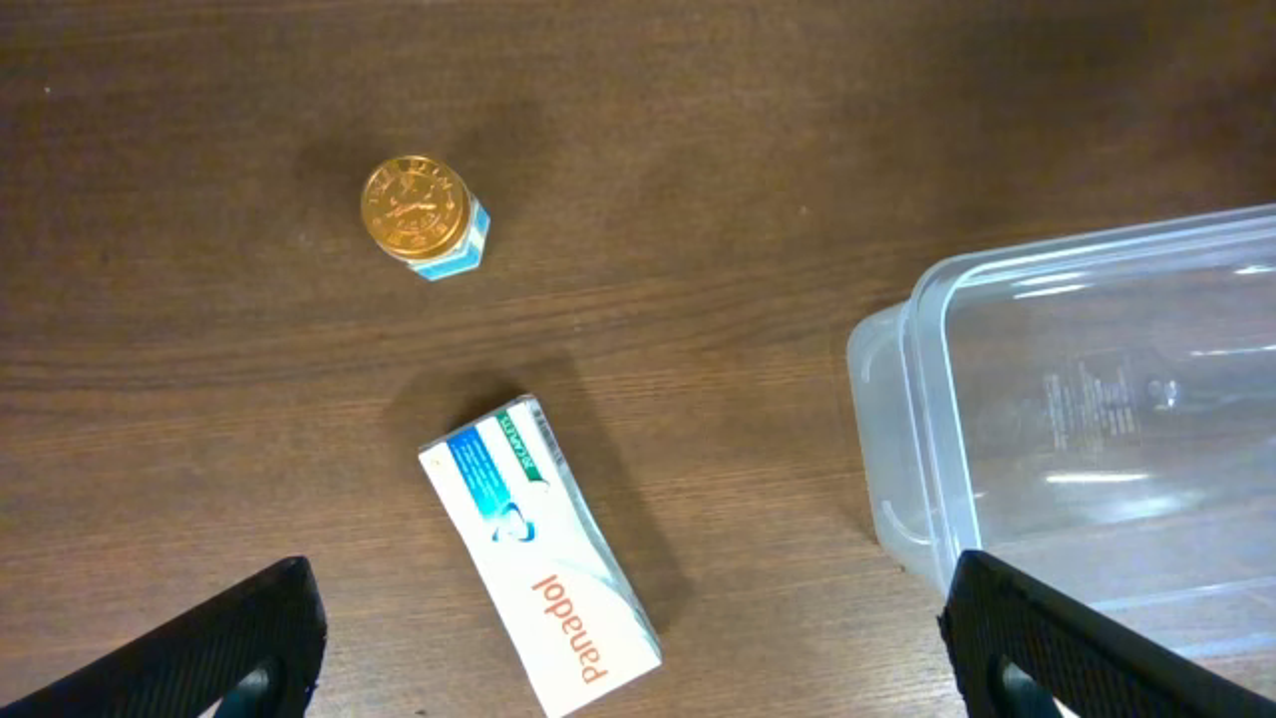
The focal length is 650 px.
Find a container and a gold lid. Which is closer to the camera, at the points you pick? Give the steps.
Container: pixel (1065, 371), depth ≈ 29.8 cm
Gold lid: pixel (419, 210), depth ≈ 24.2 cm
Compare the depths: 24.2 < 29.8
Answer: gold lid
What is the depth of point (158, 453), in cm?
28.3
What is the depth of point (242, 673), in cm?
7.7
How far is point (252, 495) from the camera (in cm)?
28.4
